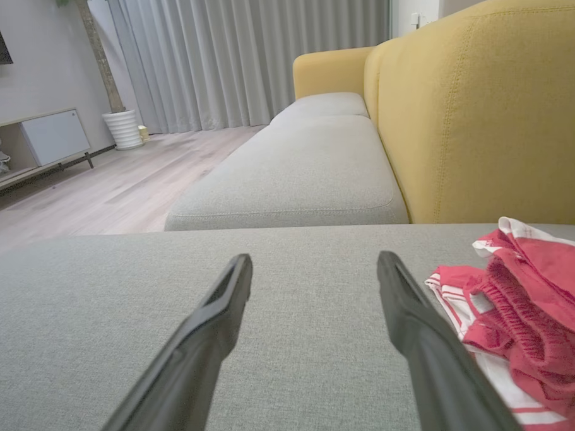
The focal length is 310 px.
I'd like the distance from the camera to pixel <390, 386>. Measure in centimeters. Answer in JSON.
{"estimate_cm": 22.4}

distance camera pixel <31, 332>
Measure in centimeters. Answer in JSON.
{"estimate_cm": 34.6}

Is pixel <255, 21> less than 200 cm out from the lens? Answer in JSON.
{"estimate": false}

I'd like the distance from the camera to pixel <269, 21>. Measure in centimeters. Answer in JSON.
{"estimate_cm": 346.8}

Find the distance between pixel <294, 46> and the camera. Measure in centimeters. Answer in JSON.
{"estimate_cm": 352.1}

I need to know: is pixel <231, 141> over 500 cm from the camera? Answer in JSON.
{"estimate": false}

